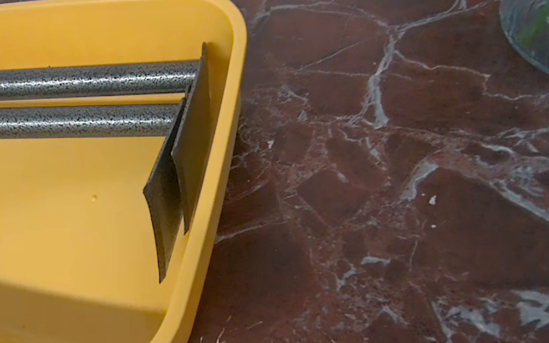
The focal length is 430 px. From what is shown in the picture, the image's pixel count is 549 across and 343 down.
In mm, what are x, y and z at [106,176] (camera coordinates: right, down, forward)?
(-129, 4, 314)

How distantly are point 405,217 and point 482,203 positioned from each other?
0.131ft

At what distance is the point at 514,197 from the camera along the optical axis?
0.29 metres

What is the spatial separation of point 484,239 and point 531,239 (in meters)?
0.02

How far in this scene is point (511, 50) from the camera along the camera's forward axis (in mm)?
339

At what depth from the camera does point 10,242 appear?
29.3 cm

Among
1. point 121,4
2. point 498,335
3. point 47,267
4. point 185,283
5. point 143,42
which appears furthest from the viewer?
point 143,42

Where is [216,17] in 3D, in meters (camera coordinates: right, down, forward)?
(-0.041, -0.096, 0.295)

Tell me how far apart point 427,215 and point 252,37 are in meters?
0.19

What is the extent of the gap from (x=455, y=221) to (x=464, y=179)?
26 mm

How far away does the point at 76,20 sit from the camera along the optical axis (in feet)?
1.05

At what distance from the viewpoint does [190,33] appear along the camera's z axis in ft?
1.04

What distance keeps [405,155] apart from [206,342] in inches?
6.52

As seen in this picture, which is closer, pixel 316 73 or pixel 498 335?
pixel 498 335

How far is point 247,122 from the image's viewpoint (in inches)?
13.04

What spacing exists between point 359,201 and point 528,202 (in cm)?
8.5

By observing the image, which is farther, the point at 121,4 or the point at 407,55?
the point at 407,55

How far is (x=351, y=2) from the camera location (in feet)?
1.24

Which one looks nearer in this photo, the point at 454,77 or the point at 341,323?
the point at 341,323

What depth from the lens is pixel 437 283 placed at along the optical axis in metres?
0.27

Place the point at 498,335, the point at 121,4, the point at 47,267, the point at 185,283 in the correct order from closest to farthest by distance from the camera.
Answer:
the point at 185,283 < the point at 498,335 < the point at 47,267 < the point at 121,4

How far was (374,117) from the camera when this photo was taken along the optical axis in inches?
12.74

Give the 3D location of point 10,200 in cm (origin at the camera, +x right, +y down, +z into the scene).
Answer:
(-21.3, 2.2, 31.0)
